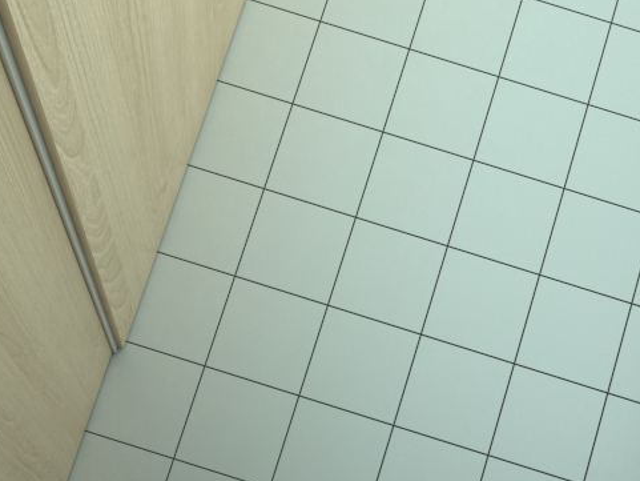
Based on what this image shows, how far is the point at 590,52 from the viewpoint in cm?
420

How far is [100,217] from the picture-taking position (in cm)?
288

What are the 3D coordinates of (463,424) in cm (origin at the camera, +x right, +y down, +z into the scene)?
(47, 60, 367)

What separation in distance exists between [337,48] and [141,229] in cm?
109

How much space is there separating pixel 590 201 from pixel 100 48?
6.75 feet

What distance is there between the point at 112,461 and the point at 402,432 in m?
0.94

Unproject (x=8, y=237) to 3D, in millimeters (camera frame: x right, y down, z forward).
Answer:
(-620, -3, 2282)

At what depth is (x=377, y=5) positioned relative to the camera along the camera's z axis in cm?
420

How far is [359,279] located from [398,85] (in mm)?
709

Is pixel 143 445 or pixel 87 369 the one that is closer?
pixel 87 369

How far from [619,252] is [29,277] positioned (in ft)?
7.15

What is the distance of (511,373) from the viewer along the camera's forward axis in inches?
148

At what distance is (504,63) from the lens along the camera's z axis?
4.15m

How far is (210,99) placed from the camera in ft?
13.2

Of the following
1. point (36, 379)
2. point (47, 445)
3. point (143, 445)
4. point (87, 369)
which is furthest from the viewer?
point (143, 445)

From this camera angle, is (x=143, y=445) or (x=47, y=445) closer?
(x=47, y=445)

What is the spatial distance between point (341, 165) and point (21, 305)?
1689 mm

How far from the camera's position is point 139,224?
338cm

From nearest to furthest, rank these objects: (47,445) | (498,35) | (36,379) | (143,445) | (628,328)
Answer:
(36,379), (47,445), (143,445), (628,328), (498,35)

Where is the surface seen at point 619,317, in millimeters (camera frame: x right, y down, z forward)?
(1000, 263, 3845)

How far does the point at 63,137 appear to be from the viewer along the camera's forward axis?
238 cm

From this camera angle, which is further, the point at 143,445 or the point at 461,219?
the point at 461,219

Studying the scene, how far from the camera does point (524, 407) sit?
3707mm
